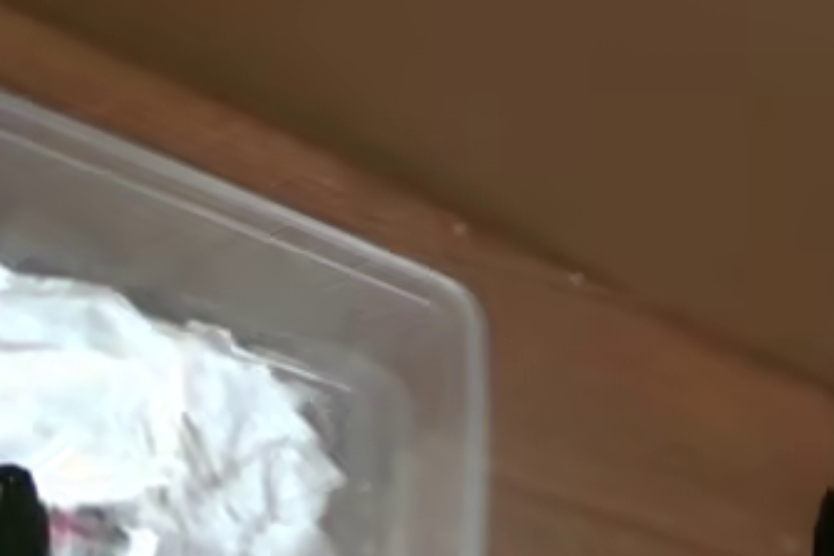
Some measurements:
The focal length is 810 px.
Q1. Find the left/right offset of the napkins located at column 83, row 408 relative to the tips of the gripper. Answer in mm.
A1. Left: 133 millimetres.

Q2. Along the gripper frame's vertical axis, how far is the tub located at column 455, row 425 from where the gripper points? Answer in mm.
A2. Down: 143 millimetres.

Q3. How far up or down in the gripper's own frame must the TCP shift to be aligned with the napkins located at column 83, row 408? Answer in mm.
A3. Down: 126 millimetres.

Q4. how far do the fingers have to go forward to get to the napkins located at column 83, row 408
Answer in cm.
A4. 17.5 centimetres.

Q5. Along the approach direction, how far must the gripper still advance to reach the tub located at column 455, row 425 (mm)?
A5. 185 millimetres.

